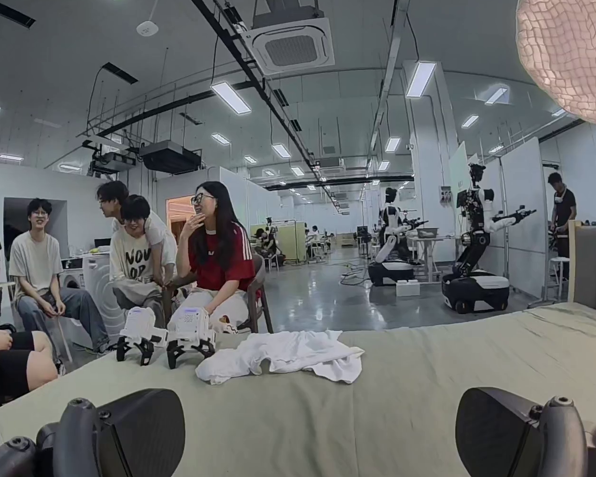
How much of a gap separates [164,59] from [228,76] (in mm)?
1551

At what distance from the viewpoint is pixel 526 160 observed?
2.167 metres

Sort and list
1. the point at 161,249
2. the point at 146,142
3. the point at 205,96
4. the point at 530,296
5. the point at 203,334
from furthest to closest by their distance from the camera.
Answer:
the point at 146,142
the point at 205,96
the point at 530,296
the point at 161,249
the point at 203,334

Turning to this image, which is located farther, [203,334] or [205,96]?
[205,96]

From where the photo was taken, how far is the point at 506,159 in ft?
8.667

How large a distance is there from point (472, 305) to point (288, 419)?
96.75 inches

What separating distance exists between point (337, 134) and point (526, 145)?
6219 millimetres

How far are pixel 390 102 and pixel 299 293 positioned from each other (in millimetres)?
5497

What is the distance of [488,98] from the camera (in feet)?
18.233

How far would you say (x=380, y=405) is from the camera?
1.548ft

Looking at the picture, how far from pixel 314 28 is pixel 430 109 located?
425.4 cm

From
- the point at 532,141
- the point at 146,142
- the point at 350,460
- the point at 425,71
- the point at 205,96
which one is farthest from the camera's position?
the point at 146,142

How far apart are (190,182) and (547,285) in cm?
797.2

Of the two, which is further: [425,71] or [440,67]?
[440,67]

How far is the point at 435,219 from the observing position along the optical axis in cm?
548.2

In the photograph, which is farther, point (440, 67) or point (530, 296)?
point (440, 67)

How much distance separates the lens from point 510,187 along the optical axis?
8.638 feet

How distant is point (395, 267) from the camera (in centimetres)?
387.0

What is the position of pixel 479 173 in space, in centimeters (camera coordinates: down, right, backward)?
(-72.9, 187.8, -236.6)

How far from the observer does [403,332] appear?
874 mm

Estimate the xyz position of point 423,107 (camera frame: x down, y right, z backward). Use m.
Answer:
(-3.242, 2.940, -5.584)

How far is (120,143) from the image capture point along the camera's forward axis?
5.836 metres

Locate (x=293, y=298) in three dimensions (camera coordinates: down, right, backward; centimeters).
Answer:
(89.8, -7.0, -395.1)
